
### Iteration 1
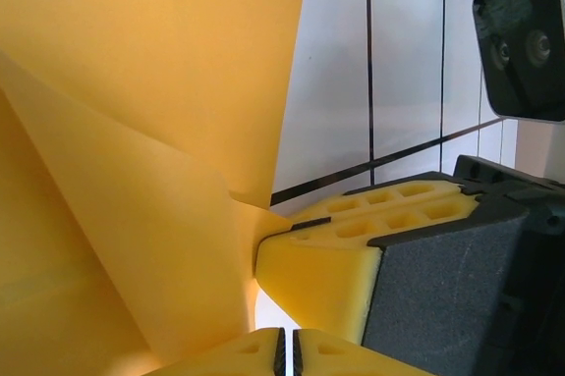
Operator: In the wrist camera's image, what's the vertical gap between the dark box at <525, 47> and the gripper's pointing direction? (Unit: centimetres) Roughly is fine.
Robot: Up 6 cm.

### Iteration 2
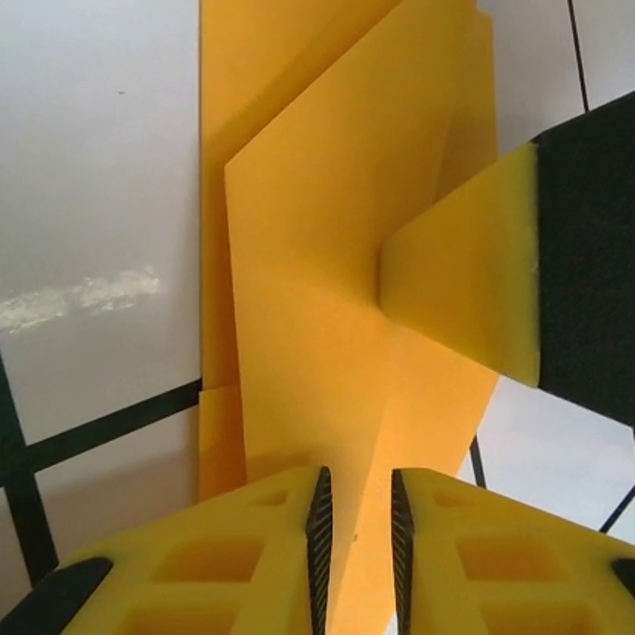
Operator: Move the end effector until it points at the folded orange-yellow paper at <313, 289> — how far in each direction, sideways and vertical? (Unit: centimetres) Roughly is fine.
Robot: Left 1 cm and up 2 cm.

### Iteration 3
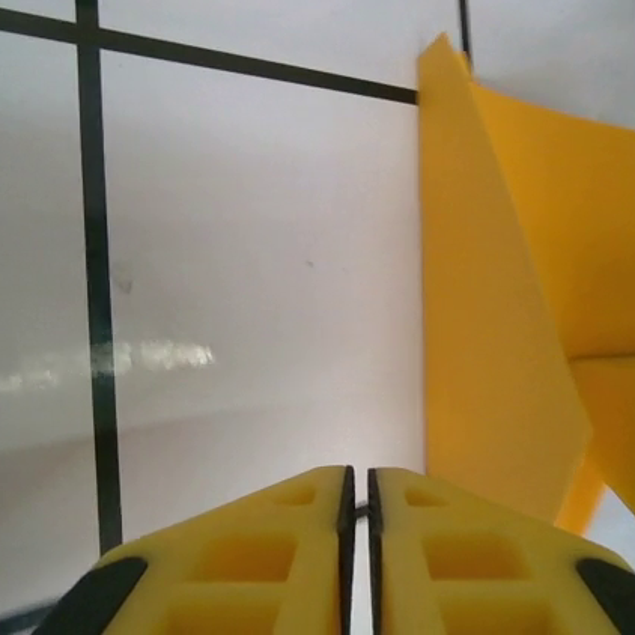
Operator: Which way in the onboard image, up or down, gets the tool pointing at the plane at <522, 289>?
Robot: Up.
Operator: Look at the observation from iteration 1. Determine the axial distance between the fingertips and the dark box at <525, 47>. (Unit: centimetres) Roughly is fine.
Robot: 5 cm.
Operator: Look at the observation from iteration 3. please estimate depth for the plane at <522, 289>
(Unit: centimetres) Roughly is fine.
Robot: 13 cm.
